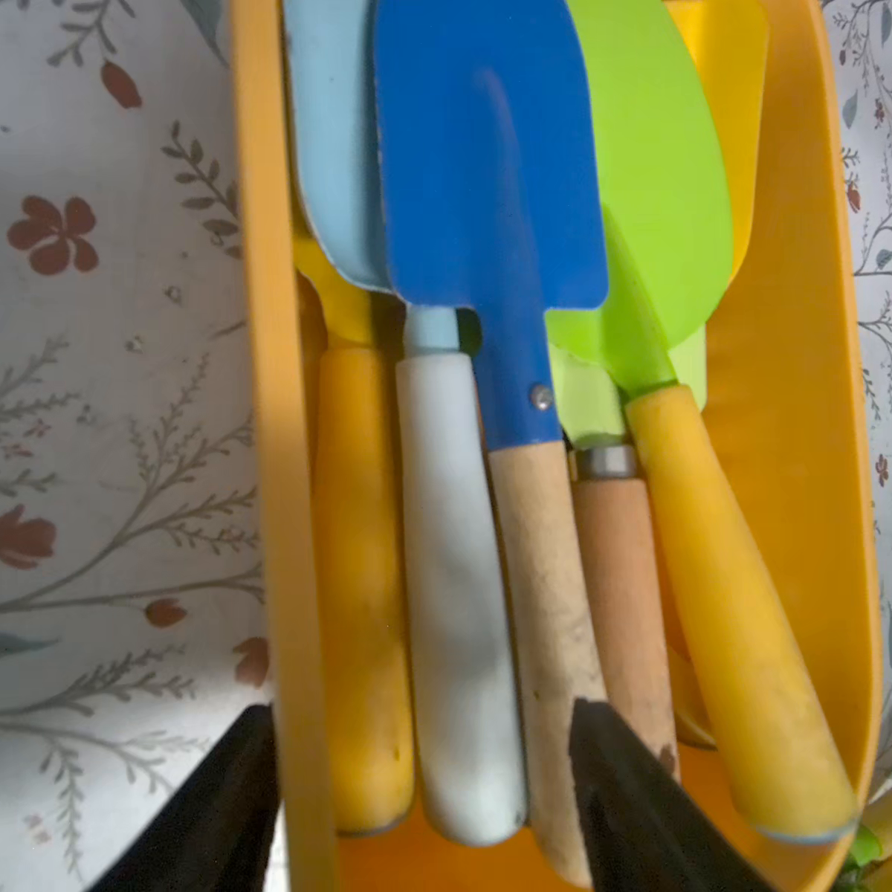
pointing line of jaws within 0.02 m of the wooden handle at pixel [559, 667]
Answer yes or no. -> no
Would moving the gripper 0.034 m in its pointing direction leave it still before the wooden handle at pixel [559, 667]? Answer yes or no. -> no
